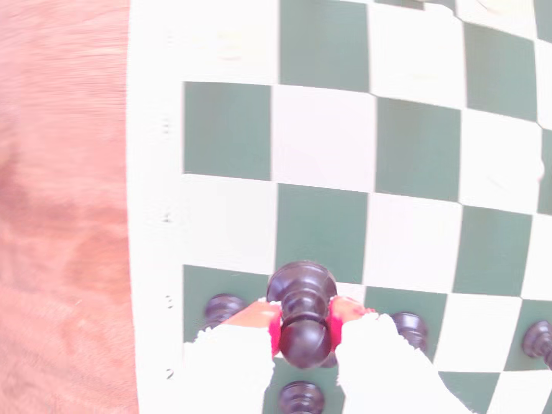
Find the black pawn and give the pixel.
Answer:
(303,314)

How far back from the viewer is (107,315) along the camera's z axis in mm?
197

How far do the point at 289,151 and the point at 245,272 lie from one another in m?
0.051

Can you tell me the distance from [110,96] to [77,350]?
121 mm

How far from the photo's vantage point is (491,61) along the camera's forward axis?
0.547 ft

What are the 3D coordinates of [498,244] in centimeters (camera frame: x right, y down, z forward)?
(9.3, 1.6, 17.9)

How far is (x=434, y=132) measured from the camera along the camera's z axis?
0.571ft

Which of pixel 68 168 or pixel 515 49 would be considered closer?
pixel 515 49

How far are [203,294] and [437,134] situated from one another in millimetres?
114

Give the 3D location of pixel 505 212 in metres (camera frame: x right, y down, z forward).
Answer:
(0.095, 0.002, 0.177)

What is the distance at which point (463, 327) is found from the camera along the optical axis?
18.6 centimetres

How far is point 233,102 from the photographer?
0.178 meters

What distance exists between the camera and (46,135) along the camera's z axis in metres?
0.186

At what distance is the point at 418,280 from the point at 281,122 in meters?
0.084

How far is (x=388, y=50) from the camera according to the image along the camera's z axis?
0.170 meters

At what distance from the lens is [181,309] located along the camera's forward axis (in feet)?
0.633
